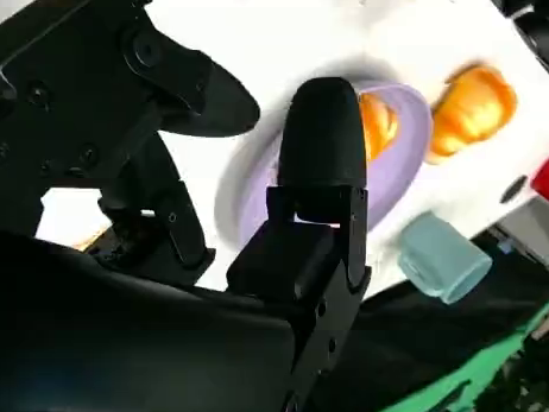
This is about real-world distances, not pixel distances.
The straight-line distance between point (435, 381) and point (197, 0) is 0.925 meters.
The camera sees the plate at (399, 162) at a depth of 0.420 meters.
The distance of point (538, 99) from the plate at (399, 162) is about 0.249 meters.
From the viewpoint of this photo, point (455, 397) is 1.157 meters away.
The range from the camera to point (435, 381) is 0.939 meters.
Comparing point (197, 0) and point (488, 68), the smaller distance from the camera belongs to point (197, 0).
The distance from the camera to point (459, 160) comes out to 0.528 meters.
